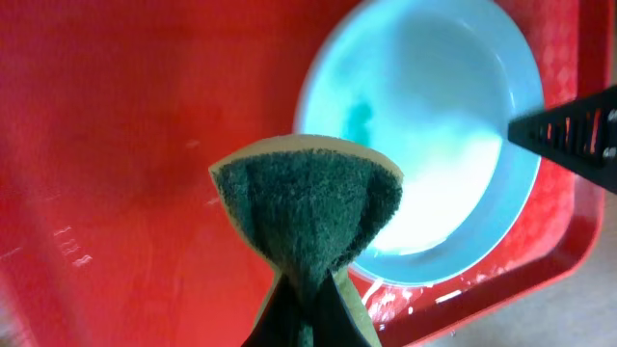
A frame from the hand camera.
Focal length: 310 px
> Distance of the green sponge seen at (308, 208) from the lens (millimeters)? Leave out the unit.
85
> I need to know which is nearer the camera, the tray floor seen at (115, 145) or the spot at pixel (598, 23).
tray floor seen at (115, 145)
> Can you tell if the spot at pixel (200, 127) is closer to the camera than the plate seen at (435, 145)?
yes
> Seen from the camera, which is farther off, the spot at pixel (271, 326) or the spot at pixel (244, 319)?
spot at pixel (244, 319)
